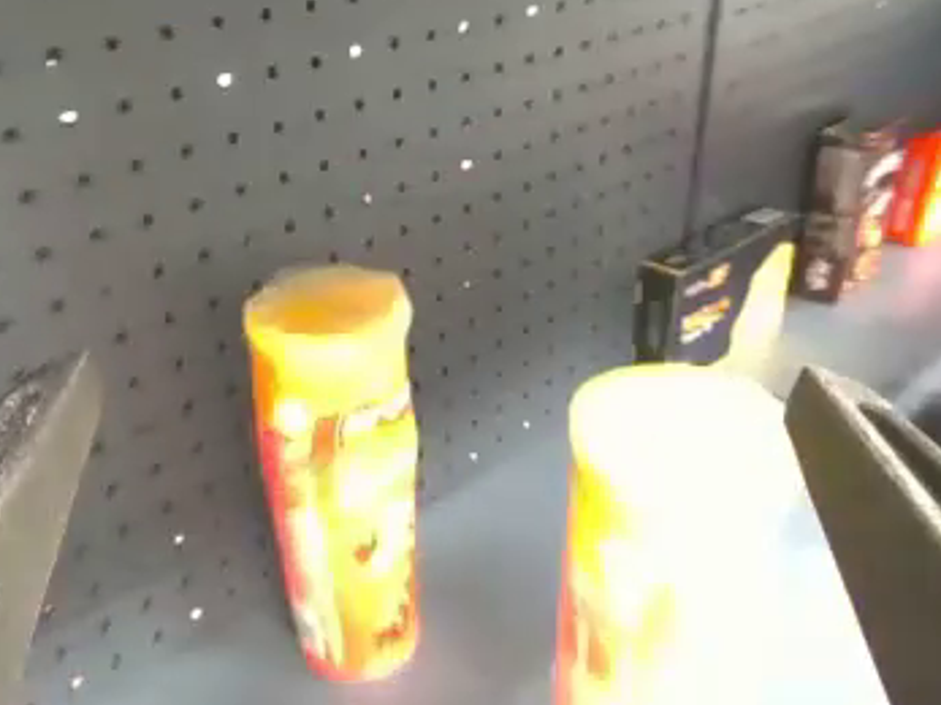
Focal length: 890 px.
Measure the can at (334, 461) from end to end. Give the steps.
True size ≈ 21.6 cm
Opposite edges: (325, 266), (344, 678)
Apparent size = √((344 − 325)² + (678 − 266)²) = 412 px
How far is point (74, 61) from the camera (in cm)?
35.8
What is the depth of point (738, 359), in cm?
74.7
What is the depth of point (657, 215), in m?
0.672
